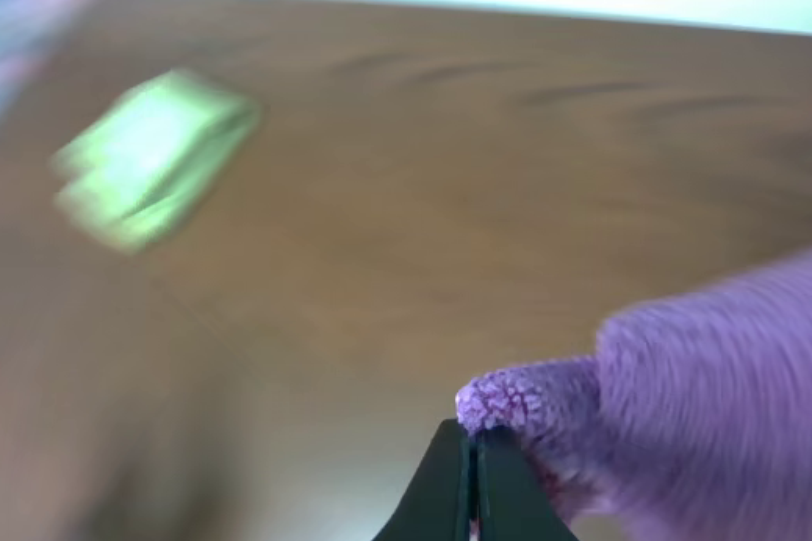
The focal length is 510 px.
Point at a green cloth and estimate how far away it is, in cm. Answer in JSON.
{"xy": [143, 163], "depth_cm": 49.6}
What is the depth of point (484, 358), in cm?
35.5
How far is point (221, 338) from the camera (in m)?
0.42
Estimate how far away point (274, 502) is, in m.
0.36
